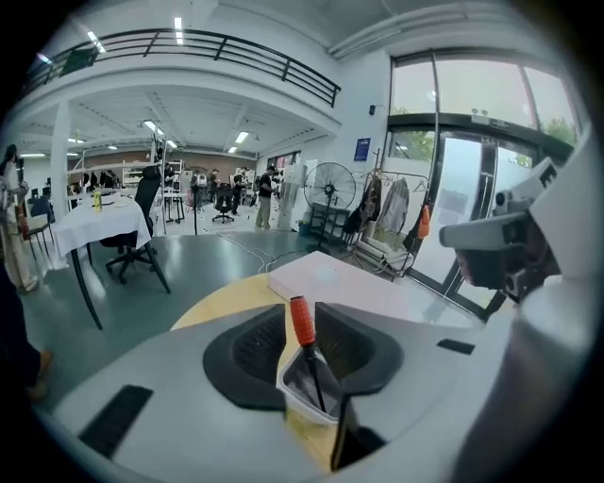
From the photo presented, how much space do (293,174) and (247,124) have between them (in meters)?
1.97

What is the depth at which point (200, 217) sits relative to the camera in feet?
12.26

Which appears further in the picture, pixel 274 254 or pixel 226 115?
pixel 226 115

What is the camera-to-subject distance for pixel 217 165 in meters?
4.95

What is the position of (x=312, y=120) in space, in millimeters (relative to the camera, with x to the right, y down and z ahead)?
(244, -2281, 2301)

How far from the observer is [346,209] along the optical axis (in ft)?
8.57

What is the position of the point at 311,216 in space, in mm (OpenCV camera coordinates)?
(241, -434, 2930)

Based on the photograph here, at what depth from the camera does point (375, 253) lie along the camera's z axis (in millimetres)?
2255

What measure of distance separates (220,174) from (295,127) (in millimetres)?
3650

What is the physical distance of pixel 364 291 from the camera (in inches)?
13.27

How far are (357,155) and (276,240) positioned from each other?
2.25m

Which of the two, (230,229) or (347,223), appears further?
(230,229)

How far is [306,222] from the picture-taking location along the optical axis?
296.2 cm

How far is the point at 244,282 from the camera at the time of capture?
0.35 m

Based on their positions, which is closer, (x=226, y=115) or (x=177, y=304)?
(x=177, y=304)

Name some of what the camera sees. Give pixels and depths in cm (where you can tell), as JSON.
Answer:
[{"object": "office chair", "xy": [144, 203]}, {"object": "railed mezzanine", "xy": [237, 52]}, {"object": "clothes rack", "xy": [387, 212], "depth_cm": 176.0}, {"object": "pedestal fan", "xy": [329, 190], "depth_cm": 204.0}]

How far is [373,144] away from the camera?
211.7 centimetres

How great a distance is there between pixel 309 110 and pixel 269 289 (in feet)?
10.32
